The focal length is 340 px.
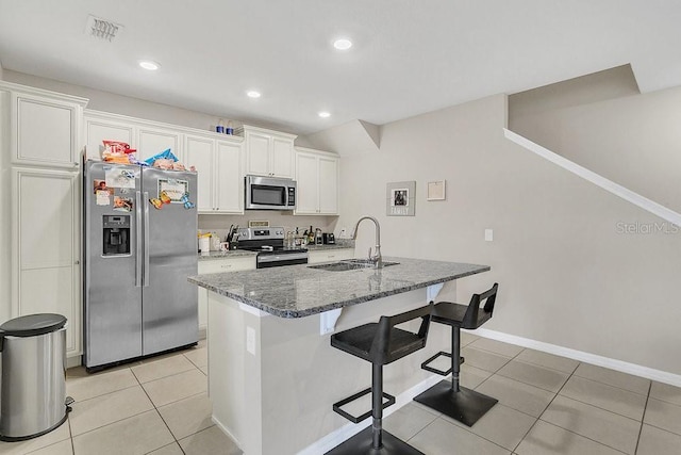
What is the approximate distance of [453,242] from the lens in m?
4.08

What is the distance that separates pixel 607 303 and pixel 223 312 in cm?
326

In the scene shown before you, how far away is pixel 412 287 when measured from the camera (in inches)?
74.7

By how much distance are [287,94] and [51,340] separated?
2.91 meters

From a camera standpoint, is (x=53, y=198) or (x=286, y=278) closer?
(x=286, y=278)

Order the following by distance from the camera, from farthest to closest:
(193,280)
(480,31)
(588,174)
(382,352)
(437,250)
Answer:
(437,250) > (588,174) > (480,31) > (193,280) > (382,352)

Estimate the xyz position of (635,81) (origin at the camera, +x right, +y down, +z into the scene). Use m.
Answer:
(2.79, -1.38, 3.25)

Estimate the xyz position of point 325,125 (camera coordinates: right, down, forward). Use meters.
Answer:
(-0.22, -1.46, 4.91)

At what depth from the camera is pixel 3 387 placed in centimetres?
207

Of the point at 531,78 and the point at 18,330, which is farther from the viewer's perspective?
the point at 531,78

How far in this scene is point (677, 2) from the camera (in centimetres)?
205

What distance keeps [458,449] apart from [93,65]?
402cm

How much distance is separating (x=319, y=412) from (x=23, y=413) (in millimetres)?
1794

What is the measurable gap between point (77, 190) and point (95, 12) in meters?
1.47

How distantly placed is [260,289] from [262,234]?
115 inches

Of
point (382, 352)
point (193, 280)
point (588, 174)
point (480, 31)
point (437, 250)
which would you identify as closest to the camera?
point (382, 352)

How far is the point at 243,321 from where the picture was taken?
183 centimetres

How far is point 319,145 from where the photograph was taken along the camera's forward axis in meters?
5.52

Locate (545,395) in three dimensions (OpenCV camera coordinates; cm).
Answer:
(152, 125, 256)

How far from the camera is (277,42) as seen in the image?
2.59 m

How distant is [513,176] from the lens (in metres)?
3.60

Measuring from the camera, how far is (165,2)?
6.92 feet
